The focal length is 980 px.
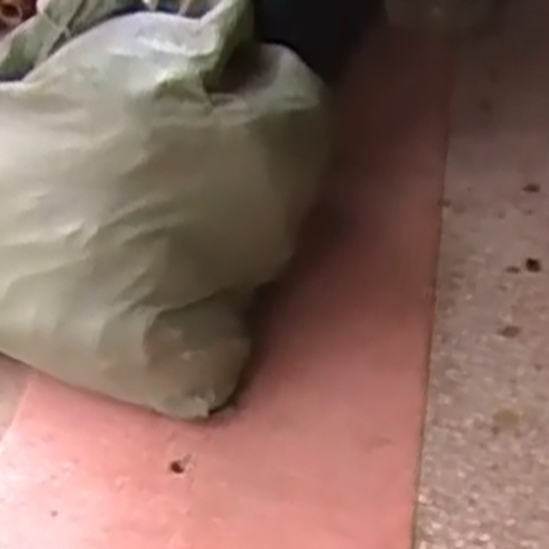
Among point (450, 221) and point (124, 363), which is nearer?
point (124, 363)

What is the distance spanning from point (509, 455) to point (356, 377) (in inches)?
8.60

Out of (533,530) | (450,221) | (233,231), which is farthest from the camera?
(450,221)

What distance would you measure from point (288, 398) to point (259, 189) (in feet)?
0.864

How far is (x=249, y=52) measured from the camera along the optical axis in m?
1.264

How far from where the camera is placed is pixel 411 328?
134.2cm

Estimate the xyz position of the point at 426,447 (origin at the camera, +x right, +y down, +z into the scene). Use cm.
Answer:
(18.8, 21.3, 119.0)

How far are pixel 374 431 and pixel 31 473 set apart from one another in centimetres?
42.1

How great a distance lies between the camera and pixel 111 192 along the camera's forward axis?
1161 mm

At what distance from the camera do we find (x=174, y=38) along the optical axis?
119.7 centimetres

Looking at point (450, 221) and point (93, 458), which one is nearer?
point (93, 458)

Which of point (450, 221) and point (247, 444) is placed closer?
point (247, 444)

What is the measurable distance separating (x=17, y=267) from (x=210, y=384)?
26.7 cm

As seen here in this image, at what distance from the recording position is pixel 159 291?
1.176 m

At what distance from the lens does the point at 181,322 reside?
3.850 ft

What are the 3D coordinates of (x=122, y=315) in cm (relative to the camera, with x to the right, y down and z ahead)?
(-16.8, 4.7, 110.0)

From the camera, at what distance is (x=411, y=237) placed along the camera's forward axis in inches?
57.95

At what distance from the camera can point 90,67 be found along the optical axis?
1.095 meters

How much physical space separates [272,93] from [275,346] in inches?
12.45

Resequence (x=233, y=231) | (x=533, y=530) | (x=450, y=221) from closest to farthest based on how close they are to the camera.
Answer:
(x=533, y=530)
(x=233, y=231)
(x=450, y=221)

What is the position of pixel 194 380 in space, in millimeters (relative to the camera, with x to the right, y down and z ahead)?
(-98, 130, 1197)

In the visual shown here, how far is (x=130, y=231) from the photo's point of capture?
1.098m

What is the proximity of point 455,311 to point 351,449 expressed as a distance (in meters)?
0.297
